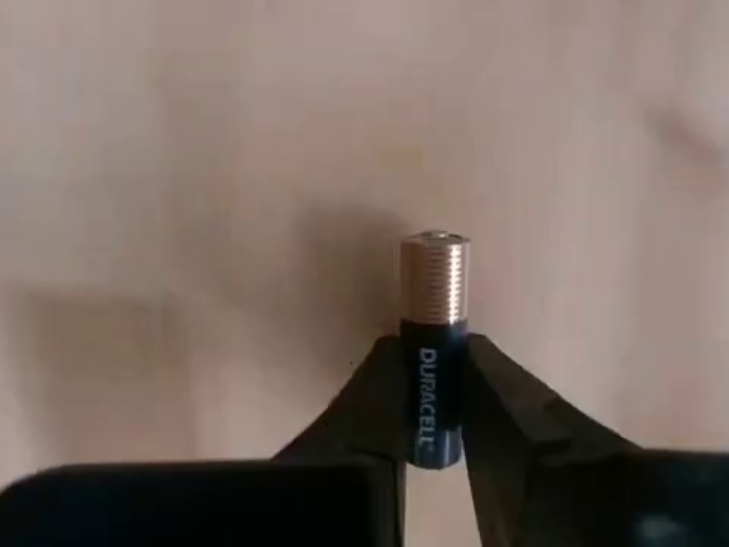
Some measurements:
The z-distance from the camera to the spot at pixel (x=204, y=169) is 10.3 cm.
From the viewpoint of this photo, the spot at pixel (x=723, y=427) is 11.6 cm away.
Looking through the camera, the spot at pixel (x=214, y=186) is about 10.4 cm away.
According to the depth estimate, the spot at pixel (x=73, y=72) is 10.0 cm from the camera.
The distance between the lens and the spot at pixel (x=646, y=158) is 10.3 cm.
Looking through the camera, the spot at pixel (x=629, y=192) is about 10.4 cm away.
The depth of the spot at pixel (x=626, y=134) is 10.2 cm.
